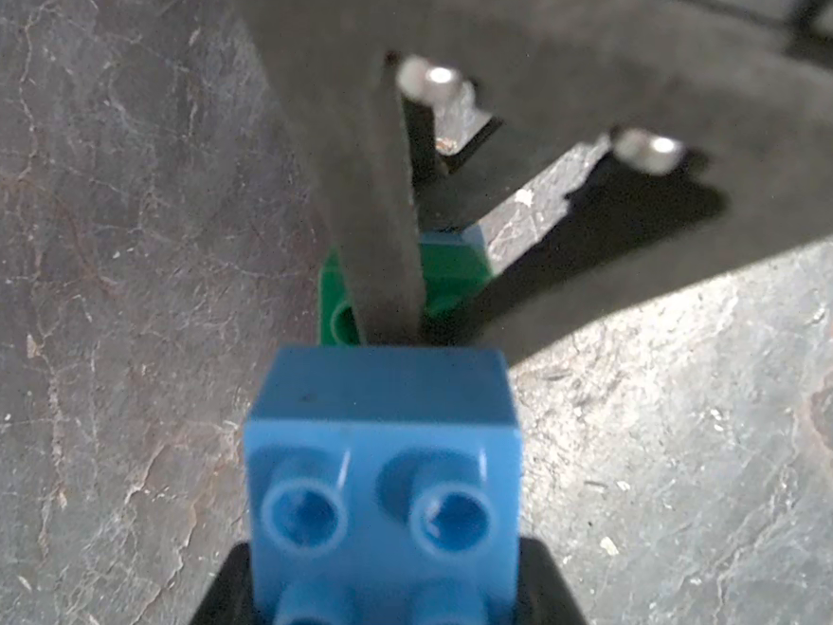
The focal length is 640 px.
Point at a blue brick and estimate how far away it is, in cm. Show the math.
Position in the image: (380, 433)
Opposite edges: (253, 573), (515, 578)
Apparent span = sqrt((515 - 253)^2 + (578 - 573)^2) = 262 px
Actual span ≈ 3.1 cm
Distance = focal length * actual span / apparent span = 640 * 3.1 / 262 = 7.6 cm
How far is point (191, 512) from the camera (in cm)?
19.2
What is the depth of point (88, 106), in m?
0.166
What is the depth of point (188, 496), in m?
0.191
